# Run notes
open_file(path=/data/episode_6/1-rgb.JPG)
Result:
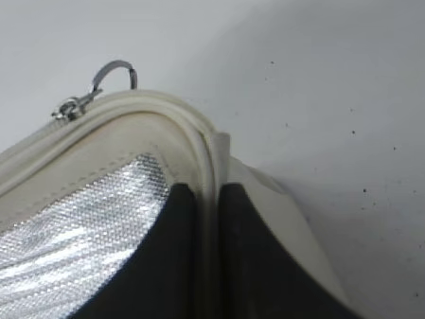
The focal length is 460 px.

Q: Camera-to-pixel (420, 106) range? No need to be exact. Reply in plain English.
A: From the viewpoint of this photo, pixel (420, 106) is 19 cm away.
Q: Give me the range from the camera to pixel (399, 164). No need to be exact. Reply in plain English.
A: The distance between the camera and pixel (399, 164) comes out to 20 cm.
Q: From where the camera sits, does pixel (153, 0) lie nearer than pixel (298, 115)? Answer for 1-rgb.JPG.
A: No.
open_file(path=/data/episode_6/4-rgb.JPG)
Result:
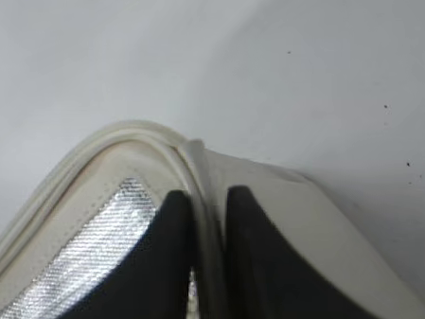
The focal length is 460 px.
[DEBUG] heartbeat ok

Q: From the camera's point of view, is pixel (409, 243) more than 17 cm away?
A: Yes.
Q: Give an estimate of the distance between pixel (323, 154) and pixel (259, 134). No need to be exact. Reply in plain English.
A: A straight line from pixel (323, 154) to pixel (259, 134) would be 4 cm long.
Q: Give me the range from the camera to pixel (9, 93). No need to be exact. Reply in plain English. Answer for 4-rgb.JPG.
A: The picture puts pixel (9, 93) at a depth of 38 cm.
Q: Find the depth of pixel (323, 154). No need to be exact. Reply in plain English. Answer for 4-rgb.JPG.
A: The camera is separated from pixel (323, 154) by 23 cm.
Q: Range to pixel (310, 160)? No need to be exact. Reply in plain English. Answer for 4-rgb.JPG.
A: Pixel (310, 160) sits 24 cm from the camera.
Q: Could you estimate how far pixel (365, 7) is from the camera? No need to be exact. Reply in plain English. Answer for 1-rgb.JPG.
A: Along the camera's viewing axis, pixel (365, 7) is 21 cm out.
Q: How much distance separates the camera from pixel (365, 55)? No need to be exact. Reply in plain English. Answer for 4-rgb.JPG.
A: Pixel (365, 55) appears at a camera distance of 22 cm.
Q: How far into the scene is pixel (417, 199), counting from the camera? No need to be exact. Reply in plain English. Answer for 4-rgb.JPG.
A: Pixel (417, 199) has a depth from the camera of 21 cm.
